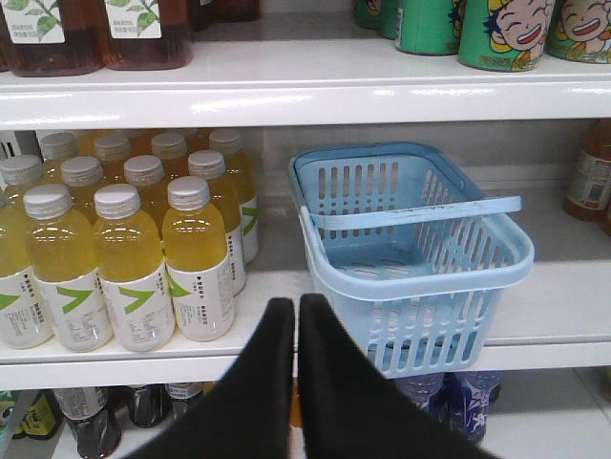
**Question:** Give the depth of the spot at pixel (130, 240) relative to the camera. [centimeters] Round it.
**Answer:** The spot at pixel (130, 240) sits about 45 centimeters away.

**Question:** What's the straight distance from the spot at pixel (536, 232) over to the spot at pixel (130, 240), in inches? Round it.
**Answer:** That's roughly 23 inches.

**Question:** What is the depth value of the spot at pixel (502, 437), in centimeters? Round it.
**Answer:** 75 centimeters from the camera.

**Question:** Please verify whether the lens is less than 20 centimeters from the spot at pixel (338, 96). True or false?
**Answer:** False.

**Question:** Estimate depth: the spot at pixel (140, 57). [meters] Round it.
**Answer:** Roughly 0.40 meters.

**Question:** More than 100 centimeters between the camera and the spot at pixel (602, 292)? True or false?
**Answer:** False.

